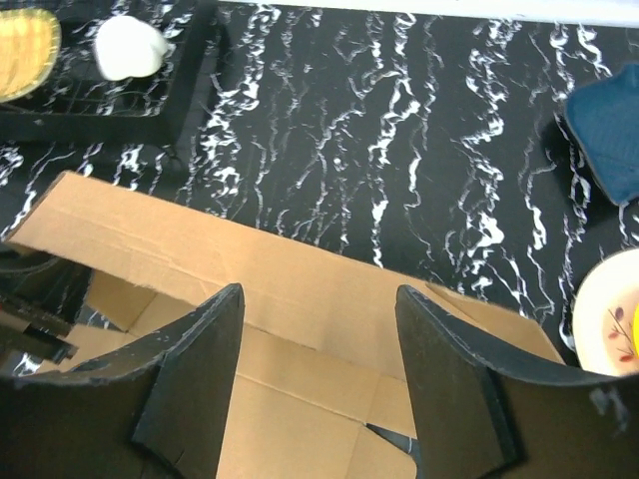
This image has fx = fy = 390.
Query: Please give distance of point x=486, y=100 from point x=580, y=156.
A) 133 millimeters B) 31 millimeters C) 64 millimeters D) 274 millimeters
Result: A) 133 millimeters
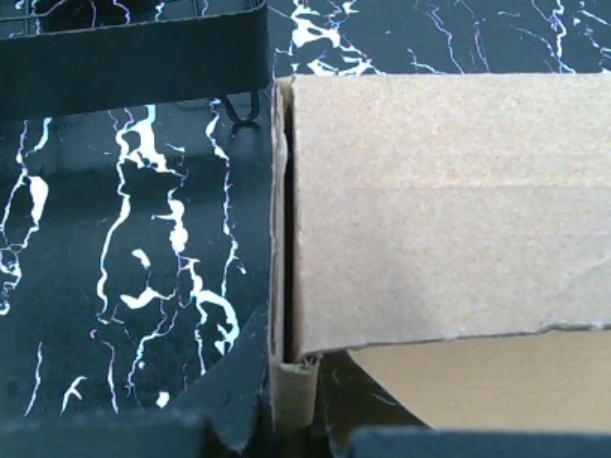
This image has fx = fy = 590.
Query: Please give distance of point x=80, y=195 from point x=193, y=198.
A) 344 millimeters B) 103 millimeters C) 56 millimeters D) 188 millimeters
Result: C) 56 millimeters
